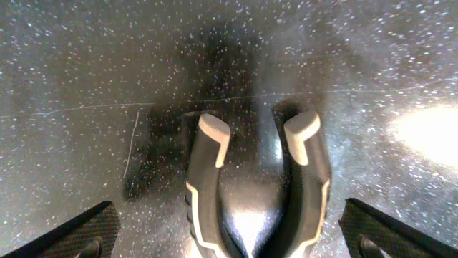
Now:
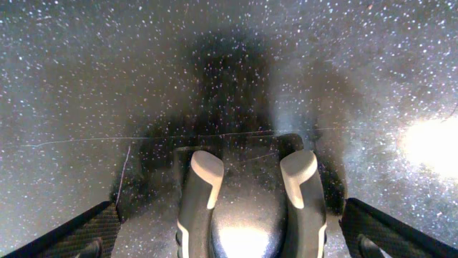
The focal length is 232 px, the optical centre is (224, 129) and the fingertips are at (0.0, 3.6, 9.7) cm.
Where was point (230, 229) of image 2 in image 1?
[236, 194]
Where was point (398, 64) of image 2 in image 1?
[396, 25]
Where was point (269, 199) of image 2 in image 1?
[273, 163]
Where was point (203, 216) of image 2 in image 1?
[212, 175]
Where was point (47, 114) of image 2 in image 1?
[57, 81]
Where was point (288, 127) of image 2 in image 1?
[291, 90]
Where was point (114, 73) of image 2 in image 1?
[122, 39]
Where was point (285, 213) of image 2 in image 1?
[289, 175]
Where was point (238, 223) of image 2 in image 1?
[244, 187]
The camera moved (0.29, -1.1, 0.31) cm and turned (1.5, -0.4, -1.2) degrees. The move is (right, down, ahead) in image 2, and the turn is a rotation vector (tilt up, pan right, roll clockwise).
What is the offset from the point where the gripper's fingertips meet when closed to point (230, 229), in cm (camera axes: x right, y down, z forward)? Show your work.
Match in image 1: (236, 194)
Lens distortion: small
Without the rotation = (236, 194) rotated by (-1.5, 0.4, 1.2) degrees = (236, 201)
Parallax in y = 201 - 229 = -28 px
Pixels from centre = 201 - 129 = 72 px
Depth = (focal length × move down - pixels from centre × move ahead) / parallax = (232 × (-1.1) - 72 × 0.31) / (-28) = (-255.2 - 22.32) / (-28) = -277.52 / (-28) = 9.9 cm
Right of the camera = (x - centre x) × depth / focal length = (230 - 224) × 9.9 / 232 = 0.3 cm
Down from the camera = (y - centre y) × depth / focal length = (229 - 129) × 9.9 / 232 = 4.3 cm
From the fingertips = (right, down, depth) - fingertips = (0.3, 4.3, 9.9) - (0.0, 3.6, 9.7) = (0.3, 0.7, 0.2) cm
Would closing now pinch that exact spot? yes
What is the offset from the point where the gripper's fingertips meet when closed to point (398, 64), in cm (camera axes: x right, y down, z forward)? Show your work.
Match in image 1: (396, 25)
Lens distortion: small
Without the rotation = (396, 25) rotated by (-1.5, 0.4, 1.2) degrees = (399, 35)
Parallax in y = 35 - 64 = -29 px
Pixels from centre = 35 - 129 = -94 px
Depth = (focal length × move down - pixels from centre × move ahead) / parallax = (232 × (-1.1) - (-94) × 0.31) / (-29) = (-255.2 - (-29.14)) / (-29) = -226.06 / (-29) = 7.8 cm
Right of the camera = (x - centre x) × depth / focal length = (398 - 224) × 7.8 / 232 = 5.9 cm
Down from the camera = (y - centre y) × depth / focal length = (64 - 129) × 7.8 / 232 = -2.2 cm
From the fingertips = (right, down, depth) - fingertips = (5.9, -2.2, 7.8) - (0.0, 3.6, 9.7) = (5.9, -5.8, -1.9) cm
Would closing now pinch that exact spot? no
